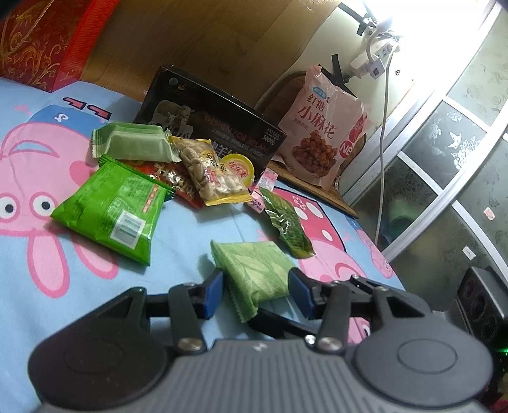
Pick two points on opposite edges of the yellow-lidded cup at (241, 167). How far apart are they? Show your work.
Actual size ≈ 4.1 cm
Edges: (227, 154), (253, 179)
Size in pixels = √((253 − 227)² + (179 − 154)²) = 36 px
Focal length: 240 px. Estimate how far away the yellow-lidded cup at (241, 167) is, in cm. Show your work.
Distance from the camera = focal length × actual size ÷ size in pixels = 240 × 4.1 ÷ 36 = 27.3 cm
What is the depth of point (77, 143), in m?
0.164
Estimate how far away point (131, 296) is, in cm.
8.3
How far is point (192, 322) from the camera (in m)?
0.070
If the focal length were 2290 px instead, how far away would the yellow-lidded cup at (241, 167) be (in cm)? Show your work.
Distance from the camera = focal length × actual size ÷ size in pixels = 2290 × 4.1 ÷ 36 = 260.8 cm
